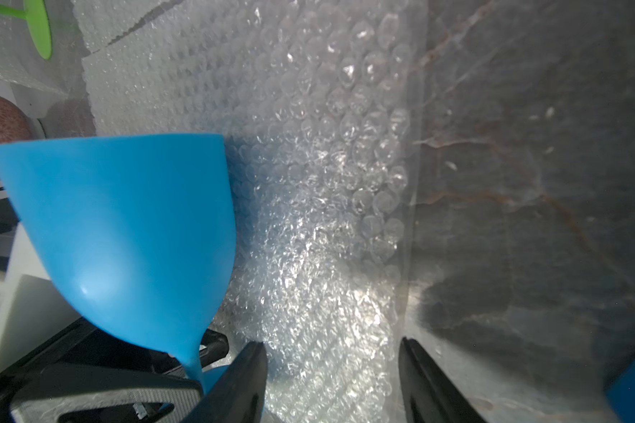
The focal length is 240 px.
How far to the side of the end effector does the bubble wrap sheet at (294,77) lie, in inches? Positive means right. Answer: -0.7
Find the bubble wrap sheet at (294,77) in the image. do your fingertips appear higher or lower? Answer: lower
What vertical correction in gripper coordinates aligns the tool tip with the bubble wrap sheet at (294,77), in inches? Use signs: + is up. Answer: 3.6
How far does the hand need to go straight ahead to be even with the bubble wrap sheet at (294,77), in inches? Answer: 2.4
